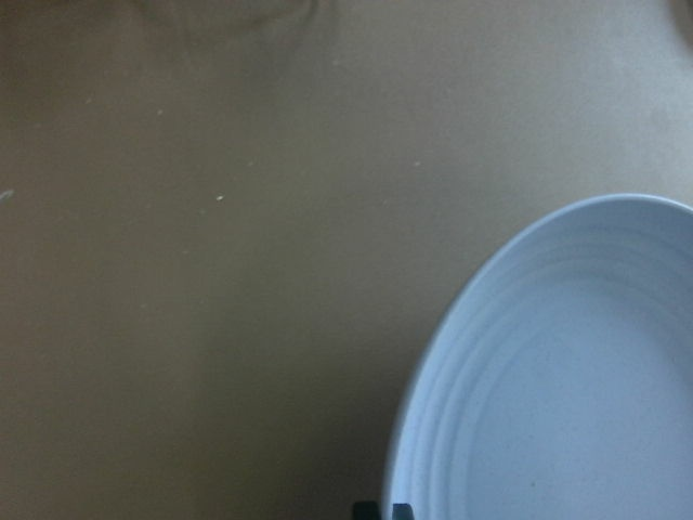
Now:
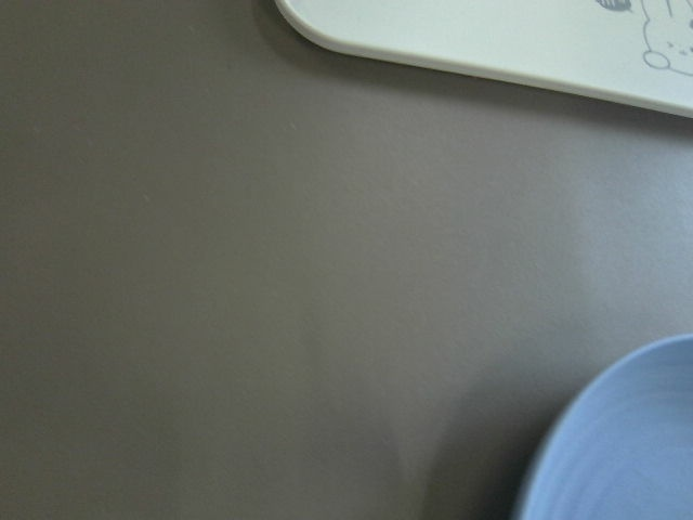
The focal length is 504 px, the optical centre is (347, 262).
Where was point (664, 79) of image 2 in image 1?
out of view
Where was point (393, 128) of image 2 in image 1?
out of view
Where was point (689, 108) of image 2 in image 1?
out of view
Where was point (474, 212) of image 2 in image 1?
out of view
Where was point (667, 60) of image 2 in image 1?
out of view
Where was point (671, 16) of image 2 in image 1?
out of view
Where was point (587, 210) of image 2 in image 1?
out of view
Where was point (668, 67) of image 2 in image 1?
out of view
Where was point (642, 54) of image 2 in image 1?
out of view
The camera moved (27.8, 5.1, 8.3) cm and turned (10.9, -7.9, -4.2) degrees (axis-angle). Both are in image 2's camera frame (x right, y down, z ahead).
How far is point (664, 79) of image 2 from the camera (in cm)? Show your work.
Match in image 1: out of view, so can't triangulate
Depth ≈ 29.0 cm
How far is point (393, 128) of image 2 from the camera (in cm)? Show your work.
Match in image 1: out of view, so can't triangulate
Depth ≈ 23.9 cm
